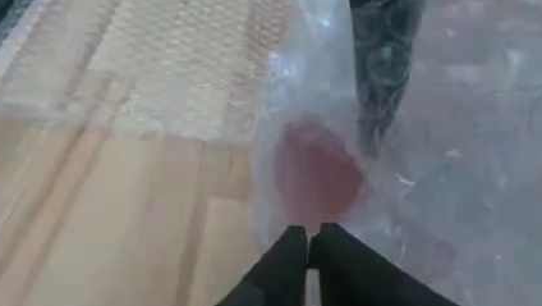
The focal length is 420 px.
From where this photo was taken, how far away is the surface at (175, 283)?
approximately 19.0 centimeters
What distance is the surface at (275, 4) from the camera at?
approximately 34.3 centimeters
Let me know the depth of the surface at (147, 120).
approximately 24.5 centimeters
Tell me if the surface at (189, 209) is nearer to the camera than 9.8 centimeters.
nope
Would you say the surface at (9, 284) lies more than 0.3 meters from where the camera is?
nope
